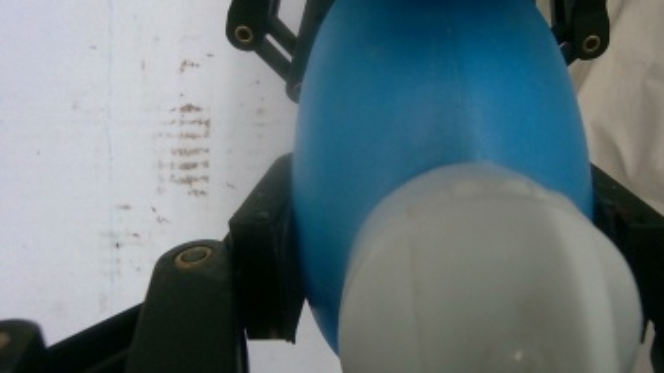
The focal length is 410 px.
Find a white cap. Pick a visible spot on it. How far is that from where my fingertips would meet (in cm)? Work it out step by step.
Where the fingertips would meet: at (424, 178), depth ≈ 11.4 cm
White cap: at (490, 292), depth ≈ 5.0 cm
Forward = object depth - fingertip depth = 5.0 - 11.4 = -6.4 cm
Right of the fingertips ≈ 0.3 cm
Down from the fingertips ≈ 1.0 cm
Total distance = sqrt(forward^2 + right^2 + down^2) = sqrt((-6.4)^2 + 0.3^2 + 1.0^2) = 6.5 cm
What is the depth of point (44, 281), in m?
0.33
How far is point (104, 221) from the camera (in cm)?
32.5
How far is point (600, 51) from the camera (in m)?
0.12
